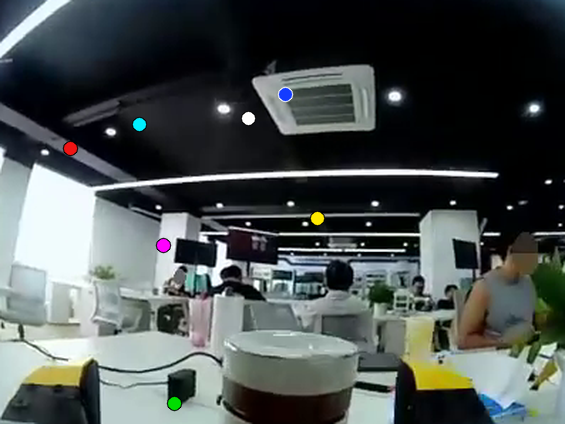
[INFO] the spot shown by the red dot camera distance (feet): 12.1
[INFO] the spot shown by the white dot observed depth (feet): 11.2
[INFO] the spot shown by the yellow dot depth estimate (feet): 18.7
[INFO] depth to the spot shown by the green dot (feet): 1.5
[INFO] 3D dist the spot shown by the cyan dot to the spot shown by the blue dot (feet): 7.1
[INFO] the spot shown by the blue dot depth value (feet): 8.0
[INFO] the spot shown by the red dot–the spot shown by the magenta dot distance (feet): 10.0
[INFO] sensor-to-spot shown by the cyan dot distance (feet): 11.5
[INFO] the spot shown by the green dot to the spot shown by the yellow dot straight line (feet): 17.4
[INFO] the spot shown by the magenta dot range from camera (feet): 20.0
